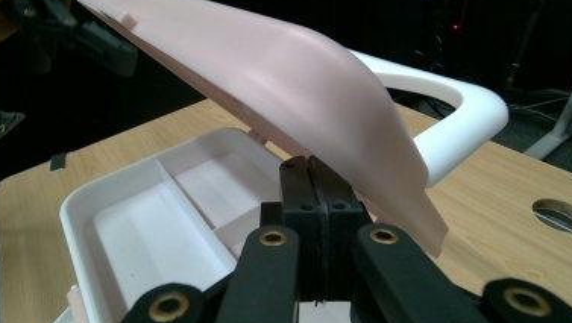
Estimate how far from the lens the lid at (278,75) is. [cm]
About 7.8 centimeters from the camera.
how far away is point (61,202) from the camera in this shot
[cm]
It's 44.1 centimeters away.
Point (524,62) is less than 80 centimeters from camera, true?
No
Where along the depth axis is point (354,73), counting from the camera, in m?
Depth: 0.078 meters.
